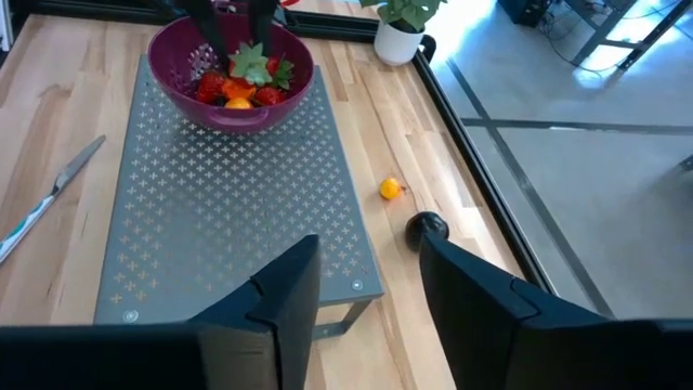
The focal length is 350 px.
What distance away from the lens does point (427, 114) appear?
0.693m

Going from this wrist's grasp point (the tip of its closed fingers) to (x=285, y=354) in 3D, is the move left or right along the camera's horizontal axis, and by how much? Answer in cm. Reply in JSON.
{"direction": "left", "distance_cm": 2.2}

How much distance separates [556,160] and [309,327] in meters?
2.434

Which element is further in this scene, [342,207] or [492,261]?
[492,261]

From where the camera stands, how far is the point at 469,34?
2.857m

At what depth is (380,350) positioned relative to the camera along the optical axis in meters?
0.409

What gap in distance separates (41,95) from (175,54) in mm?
319

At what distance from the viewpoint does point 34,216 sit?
402mm

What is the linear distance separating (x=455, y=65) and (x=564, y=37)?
1.293 meters

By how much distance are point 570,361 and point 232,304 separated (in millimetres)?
54

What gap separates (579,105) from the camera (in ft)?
8.431

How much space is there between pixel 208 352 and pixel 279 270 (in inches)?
1.71

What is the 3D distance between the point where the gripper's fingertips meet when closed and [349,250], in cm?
21.5

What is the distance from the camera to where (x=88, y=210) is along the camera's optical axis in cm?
42.7

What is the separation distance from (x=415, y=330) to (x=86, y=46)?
0.689 metres

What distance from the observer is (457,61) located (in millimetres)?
2559

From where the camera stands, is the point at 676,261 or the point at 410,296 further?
the point at 676,261

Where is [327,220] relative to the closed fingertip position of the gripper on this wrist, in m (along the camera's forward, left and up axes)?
(0.226, 0.027, -0.008)

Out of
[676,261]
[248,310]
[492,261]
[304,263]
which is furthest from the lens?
[676,261]

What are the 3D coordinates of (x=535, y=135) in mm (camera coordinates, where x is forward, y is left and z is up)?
(2237, -1217, 361)

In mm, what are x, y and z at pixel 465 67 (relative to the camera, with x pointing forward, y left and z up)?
(2531, -867, 898)

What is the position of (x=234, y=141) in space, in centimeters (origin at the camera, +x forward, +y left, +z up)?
(36.7, 11.4, 5.3)

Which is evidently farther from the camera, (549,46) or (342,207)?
(549,46)

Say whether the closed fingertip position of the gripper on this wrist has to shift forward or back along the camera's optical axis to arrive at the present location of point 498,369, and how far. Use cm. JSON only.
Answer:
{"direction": "back", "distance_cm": 4.4}

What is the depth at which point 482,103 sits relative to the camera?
2320 mm

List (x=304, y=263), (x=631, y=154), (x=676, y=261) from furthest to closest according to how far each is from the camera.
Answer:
(x=631, y=154) → (x=676, y=261) → (x=304, y=263)

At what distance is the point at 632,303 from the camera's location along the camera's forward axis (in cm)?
163.7
